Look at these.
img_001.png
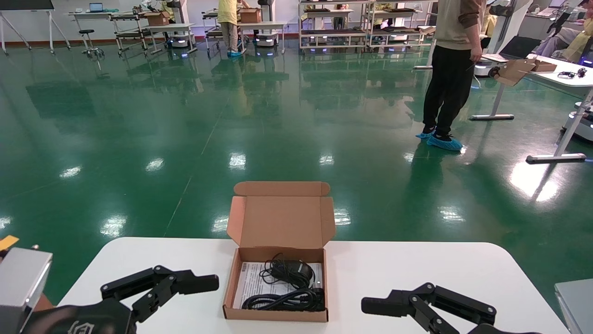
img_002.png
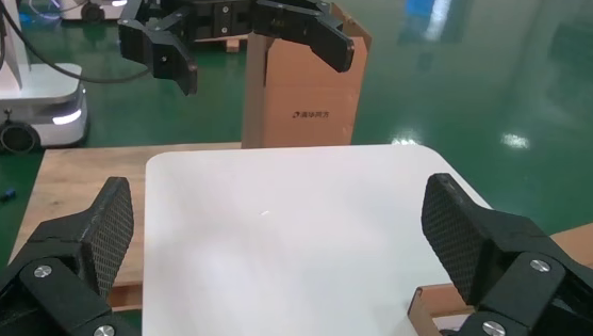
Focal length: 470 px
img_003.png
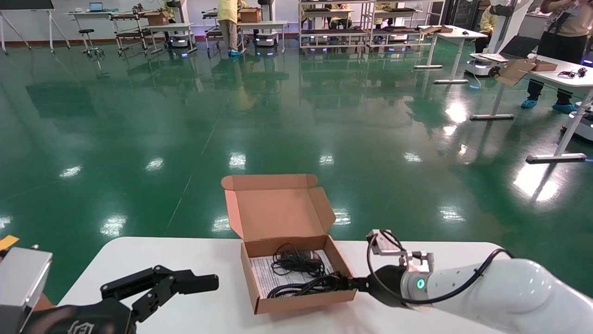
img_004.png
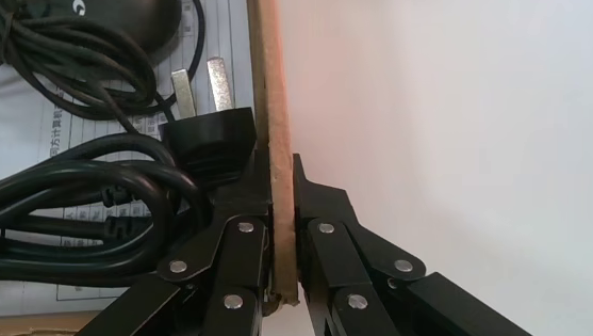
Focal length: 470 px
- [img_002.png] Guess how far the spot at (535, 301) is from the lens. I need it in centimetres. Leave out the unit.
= 9
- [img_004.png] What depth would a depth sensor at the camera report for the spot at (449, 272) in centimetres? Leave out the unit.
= 20
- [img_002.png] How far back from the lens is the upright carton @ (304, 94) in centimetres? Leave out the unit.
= 128
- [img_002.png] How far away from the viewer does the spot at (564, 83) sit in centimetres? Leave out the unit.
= 314
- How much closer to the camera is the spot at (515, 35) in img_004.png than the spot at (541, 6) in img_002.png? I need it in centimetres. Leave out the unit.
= 442
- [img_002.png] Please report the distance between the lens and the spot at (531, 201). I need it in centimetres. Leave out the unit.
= 209
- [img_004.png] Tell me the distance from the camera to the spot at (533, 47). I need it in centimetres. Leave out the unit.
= 21
